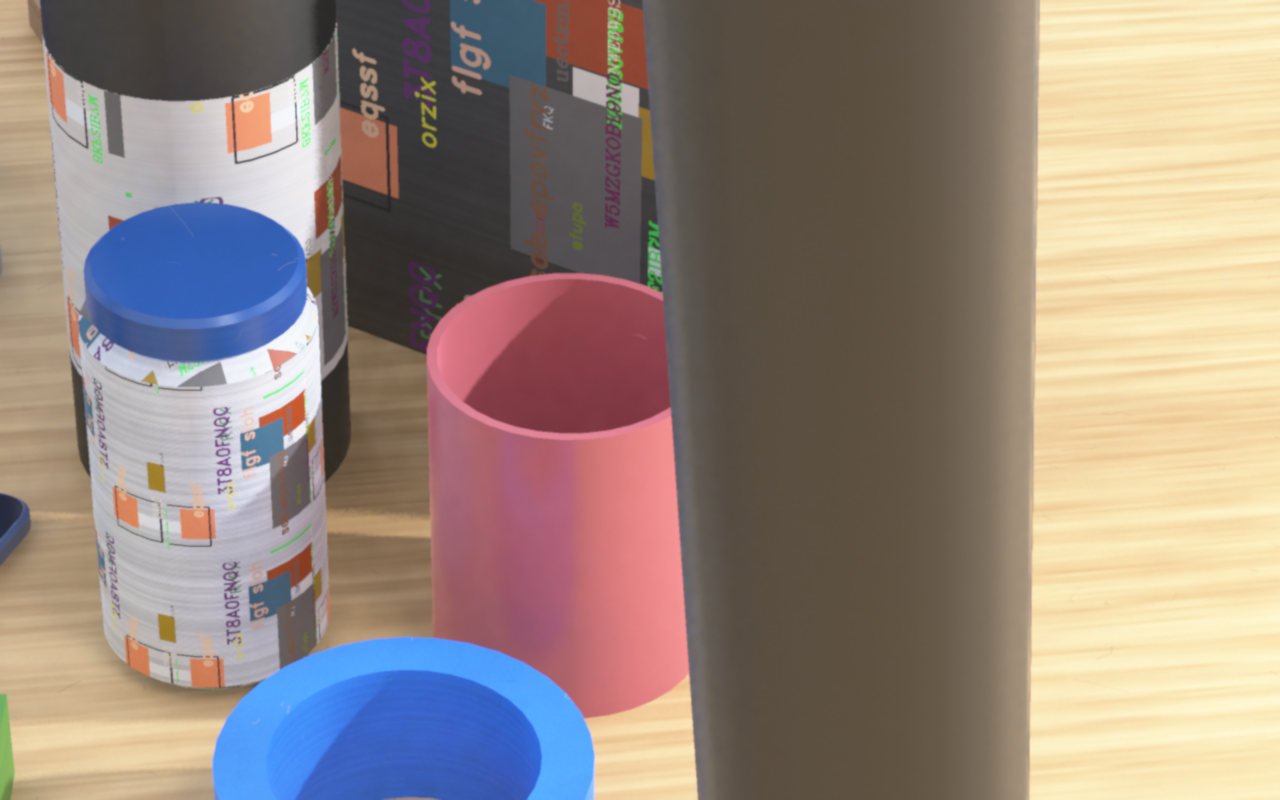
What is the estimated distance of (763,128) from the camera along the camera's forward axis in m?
0.63

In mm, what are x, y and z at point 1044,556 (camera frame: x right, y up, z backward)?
(126, -49, -1286)

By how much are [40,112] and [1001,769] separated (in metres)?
0.81

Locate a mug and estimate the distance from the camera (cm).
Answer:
[558, 507], 117.4 cm

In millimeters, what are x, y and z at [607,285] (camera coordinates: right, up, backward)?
(-10, 34, -1224)

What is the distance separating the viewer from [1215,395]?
135.6cm

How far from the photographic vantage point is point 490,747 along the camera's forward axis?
117.1 cm

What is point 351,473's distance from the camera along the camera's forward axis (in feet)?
4.32

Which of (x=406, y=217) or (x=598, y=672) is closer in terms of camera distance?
(x=598, y=672)

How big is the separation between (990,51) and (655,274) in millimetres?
669

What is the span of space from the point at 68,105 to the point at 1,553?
0.15 meters

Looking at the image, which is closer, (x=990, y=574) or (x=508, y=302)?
(x=990, y=574)

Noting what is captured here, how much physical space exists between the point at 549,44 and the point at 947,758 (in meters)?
0.57

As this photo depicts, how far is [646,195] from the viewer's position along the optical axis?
1279 mm

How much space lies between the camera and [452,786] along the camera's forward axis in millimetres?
1187

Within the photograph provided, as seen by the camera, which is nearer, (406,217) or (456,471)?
(456,471)

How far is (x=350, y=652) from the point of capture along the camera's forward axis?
116.9cm

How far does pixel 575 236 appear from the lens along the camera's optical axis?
4.279ft
